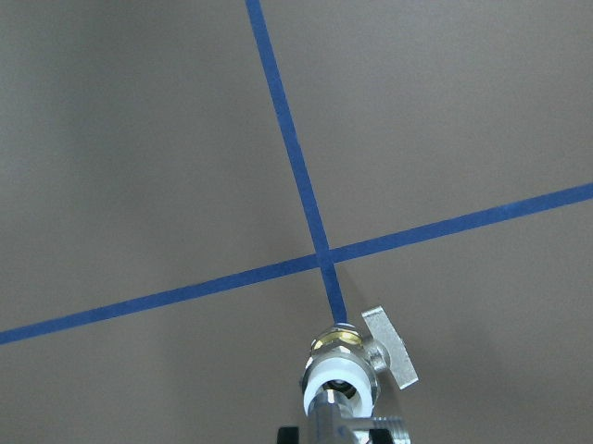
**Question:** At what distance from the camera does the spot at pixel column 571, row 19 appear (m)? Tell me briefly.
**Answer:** Roughly 0.274 meters from the viewpoint.

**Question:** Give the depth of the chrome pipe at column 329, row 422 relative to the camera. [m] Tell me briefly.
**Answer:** It's 0.175 meters away.

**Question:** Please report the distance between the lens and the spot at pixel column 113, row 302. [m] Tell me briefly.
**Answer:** It's about 0.328 meters away.

